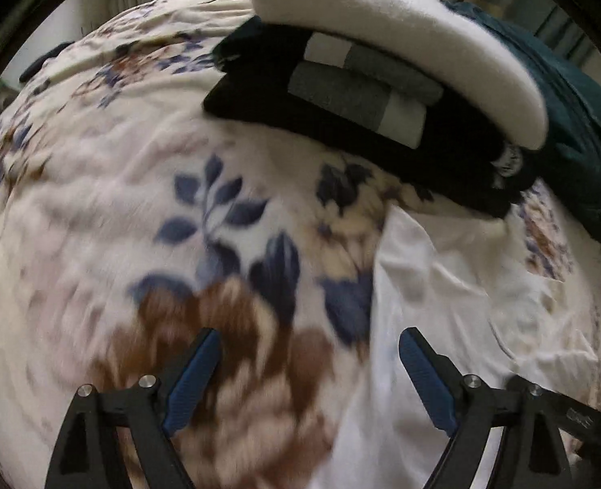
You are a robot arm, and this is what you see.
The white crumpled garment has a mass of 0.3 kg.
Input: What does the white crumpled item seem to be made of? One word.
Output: Fabric
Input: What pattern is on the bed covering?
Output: It has a floral pattern with brown flowers and dark blue leaves.
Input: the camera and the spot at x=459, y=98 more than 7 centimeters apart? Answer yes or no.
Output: yes
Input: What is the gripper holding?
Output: Nothing clearly gripped
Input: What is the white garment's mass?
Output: The white garment's mass is 0.3 kg.
